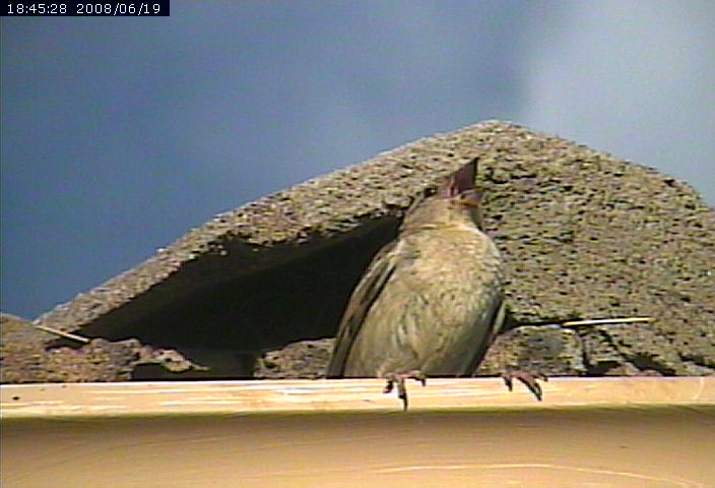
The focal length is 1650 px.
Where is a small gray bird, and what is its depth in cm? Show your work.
Location: (428, 297)
Edge pixels: (385, 390), (476, 161)
Size in pixels = √((476 - 385)² + (390 - 161)²) = 246 px
Physical size ≈ 10.0 cm
Distance from the camera = focal length · physical size / size in pixels = 1650 · 10.0 / 246 = 67.1 cm
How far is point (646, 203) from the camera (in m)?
0.652
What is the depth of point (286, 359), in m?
0.633
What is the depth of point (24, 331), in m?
0.621
